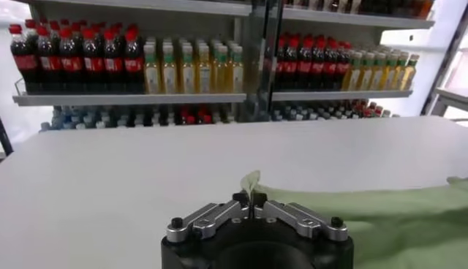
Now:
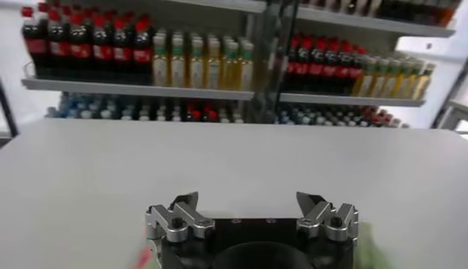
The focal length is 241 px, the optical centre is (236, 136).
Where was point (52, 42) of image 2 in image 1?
[42, 57]
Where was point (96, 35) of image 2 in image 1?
[86, 48]
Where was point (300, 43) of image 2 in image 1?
[288, 43]
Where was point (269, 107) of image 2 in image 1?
[262, 107]
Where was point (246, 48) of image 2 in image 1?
[235, 51]
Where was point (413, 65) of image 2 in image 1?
[398, 57]
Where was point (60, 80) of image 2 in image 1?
[52, 95]
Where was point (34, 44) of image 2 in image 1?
[23, 60]
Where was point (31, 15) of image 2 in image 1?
[20, 32]
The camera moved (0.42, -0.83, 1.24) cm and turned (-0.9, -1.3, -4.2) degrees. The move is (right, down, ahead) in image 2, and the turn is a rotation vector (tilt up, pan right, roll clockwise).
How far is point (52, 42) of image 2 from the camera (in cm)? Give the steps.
Same point in image 1: (42, 57)
Lens distortion: small
With the camera's turn undone = (42, 57) rotated by (0.9, 1.3, 4.2) degrees = (56, 41)
Parallax in x = 56 - 52 = 4 px, too small to triangulate
Depth ≈ 81.3 cm
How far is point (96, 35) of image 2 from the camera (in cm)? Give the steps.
Same point in image 1: (86, 48)
Lens distortion: small
With the camera's turn undone = (86, 48) rotated by (0.9, 1.3, 4.2) degrees = (99, 34)
Parallax in x = 99 - 96 = 3 px, too small to triangulate
Depth ≈ 83.5 cm
